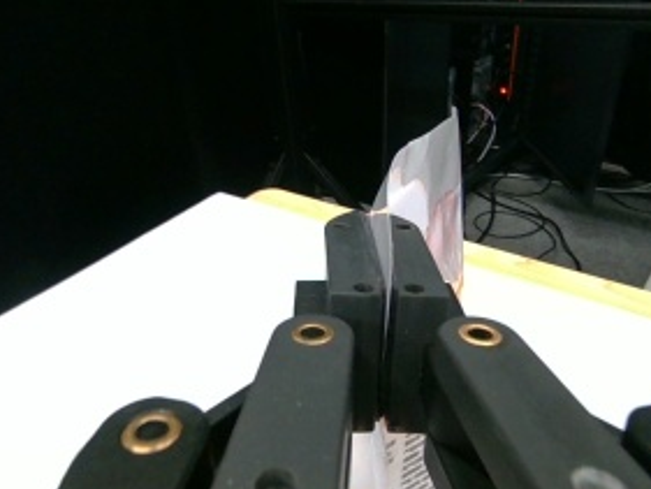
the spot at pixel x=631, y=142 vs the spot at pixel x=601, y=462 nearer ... spot at pixel x=601, y=462
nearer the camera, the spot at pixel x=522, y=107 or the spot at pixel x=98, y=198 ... spot at pixel x=98, y=198
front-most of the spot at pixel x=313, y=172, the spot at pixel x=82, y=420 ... spot at pixel x=82, y=420
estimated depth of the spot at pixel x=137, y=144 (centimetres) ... 119.5
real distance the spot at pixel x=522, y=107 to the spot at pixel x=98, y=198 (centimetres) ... 148.6
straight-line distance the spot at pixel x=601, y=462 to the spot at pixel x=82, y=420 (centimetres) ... 36.0
